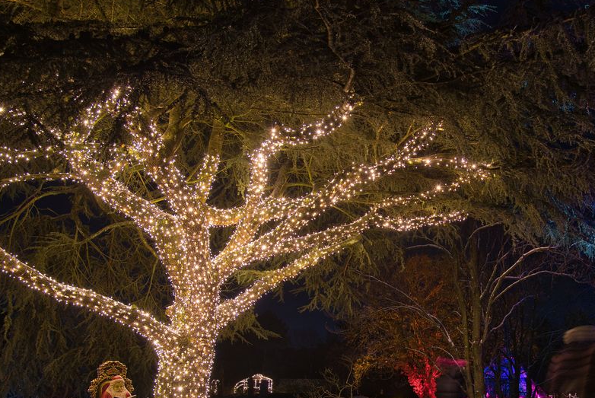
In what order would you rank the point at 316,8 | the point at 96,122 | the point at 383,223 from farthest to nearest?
the point at 383,223 → the point at 96,122 → the point at 316,8

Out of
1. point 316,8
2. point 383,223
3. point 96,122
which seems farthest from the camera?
point 383,223

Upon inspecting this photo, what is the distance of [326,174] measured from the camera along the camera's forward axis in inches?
524

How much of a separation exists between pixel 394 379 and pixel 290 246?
2547cm

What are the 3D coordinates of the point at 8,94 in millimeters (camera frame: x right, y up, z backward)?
(-3456, 1246, -7343)

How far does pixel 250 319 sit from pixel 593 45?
10.5 m

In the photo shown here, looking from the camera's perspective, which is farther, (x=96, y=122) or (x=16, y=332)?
(x=16, y=332)

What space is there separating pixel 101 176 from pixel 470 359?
1025 cm

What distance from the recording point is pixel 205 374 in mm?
10883

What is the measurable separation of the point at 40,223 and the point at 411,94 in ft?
32.4

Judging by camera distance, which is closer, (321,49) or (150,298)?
(321,49)

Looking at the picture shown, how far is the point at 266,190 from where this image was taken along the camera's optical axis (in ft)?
46.9

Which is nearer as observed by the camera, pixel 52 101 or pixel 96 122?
pixel 52 101

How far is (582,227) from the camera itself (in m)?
11.3

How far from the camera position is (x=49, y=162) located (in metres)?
13.2

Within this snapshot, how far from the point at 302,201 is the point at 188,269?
8.04 ft

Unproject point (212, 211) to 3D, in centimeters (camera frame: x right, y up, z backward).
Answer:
(-158, -24, -1140)

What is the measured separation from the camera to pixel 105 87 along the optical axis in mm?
7266

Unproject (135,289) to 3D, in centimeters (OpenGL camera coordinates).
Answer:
(-410, -228, -1536)

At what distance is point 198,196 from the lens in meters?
11.7

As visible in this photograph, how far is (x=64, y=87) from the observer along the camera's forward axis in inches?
297

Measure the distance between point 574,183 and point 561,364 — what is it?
174 inches

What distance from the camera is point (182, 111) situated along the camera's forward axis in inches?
339
